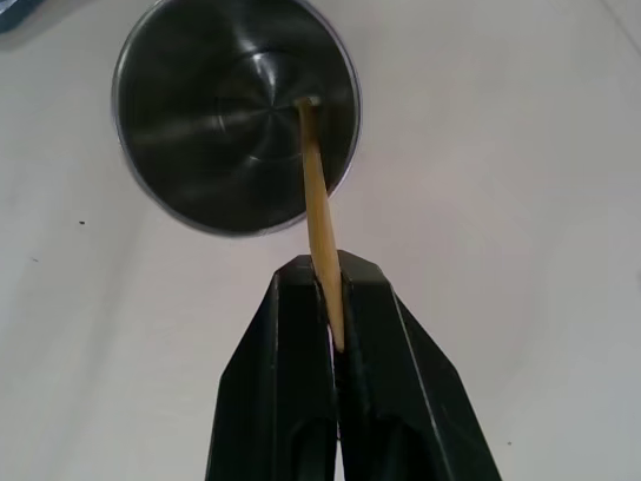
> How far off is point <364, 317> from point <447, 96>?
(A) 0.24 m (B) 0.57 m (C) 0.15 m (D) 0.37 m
C
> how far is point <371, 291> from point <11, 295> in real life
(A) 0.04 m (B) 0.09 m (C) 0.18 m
C
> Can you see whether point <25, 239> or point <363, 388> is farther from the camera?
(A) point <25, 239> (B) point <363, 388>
A
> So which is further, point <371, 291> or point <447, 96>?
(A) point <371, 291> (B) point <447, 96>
B
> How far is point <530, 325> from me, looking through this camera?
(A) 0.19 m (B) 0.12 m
A
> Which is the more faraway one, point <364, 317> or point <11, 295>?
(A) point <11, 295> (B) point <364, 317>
A
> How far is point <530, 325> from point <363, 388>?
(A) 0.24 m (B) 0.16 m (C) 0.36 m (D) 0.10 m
B
